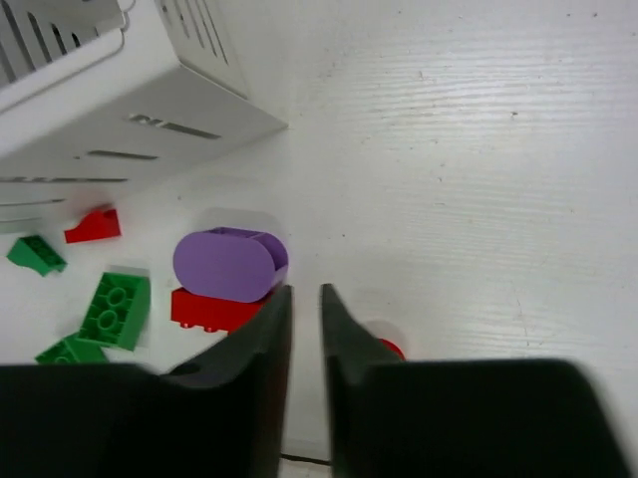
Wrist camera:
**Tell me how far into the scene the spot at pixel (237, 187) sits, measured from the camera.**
25.4 cm

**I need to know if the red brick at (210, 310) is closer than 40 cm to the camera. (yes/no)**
yes

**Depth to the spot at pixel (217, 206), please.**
25.8 cm

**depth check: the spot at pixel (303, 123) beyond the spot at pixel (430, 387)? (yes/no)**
yes

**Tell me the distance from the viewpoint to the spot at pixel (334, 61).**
23.2 cm

